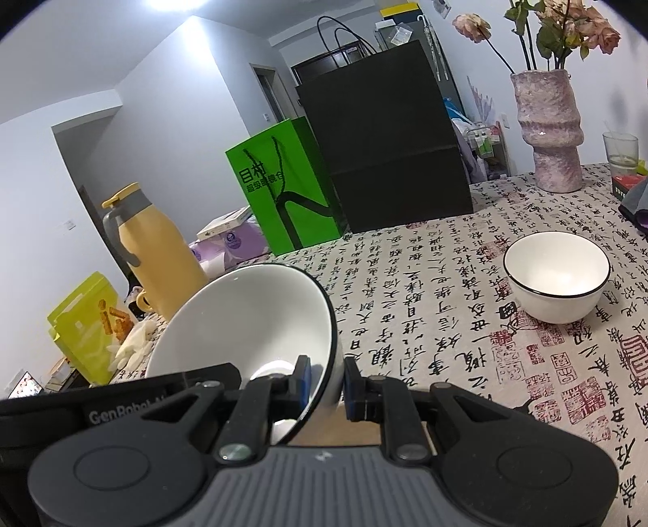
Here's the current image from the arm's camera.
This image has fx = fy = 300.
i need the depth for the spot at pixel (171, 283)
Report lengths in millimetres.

572 millimetres

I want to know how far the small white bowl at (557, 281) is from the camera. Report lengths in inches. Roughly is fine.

10 inches

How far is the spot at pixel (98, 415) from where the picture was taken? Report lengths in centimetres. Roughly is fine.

7 centimetres

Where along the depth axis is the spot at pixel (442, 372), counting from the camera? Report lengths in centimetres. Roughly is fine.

26 centimetres

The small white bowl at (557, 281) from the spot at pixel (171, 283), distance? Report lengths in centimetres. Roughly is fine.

66 centimetres

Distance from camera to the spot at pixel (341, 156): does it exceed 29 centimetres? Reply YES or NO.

YES

